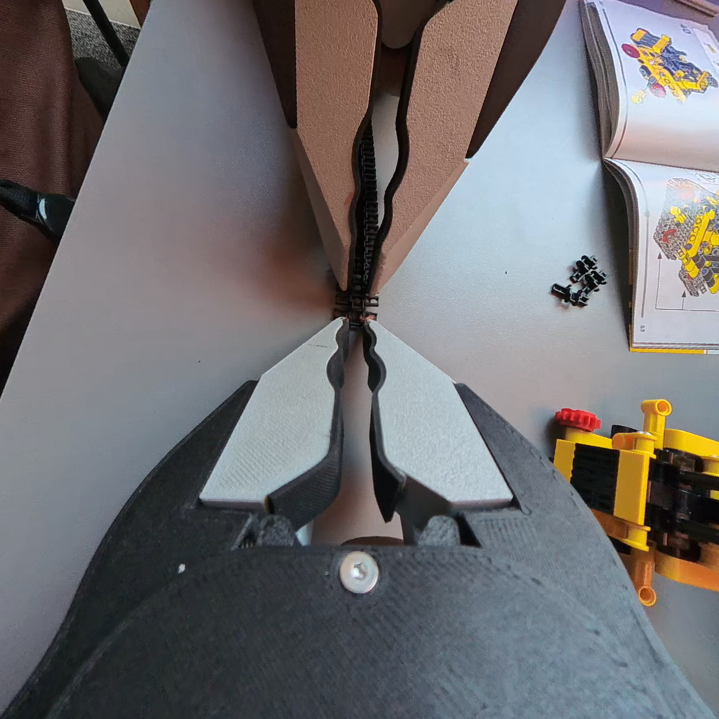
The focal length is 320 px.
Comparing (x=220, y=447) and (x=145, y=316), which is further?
(x=145, y=316)

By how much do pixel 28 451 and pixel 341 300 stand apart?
0.142 metres

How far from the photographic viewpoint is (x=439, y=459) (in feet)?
0.241

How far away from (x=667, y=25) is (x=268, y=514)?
37.0 cm

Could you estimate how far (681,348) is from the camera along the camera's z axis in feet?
0.599

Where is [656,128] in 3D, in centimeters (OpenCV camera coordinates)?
(17.6, -13.8, 18.9)

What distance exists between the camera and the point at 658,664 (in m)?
0.046

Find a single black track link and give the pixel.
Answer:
[356, 316]

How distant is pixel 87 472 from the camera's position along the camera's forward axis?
12.9 centimetres

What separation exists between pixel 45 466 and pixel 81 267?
8.4cm

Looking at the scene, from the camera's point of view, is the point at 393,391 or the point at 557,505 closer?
the point at 557,505

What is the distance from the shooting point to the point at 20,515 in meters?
0.123

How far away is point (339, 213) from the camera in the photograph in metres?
0.120

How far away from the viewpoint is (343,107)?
10.2 centimetres

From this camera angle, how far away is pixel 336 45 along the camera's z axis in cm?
9.4

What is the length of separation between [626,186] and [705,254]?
0.188 feet

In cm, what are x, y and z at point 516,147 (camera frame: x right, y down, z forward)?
(9.2, -12.5, 18.6)

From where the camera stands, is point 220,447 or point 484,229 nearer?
point 220,447
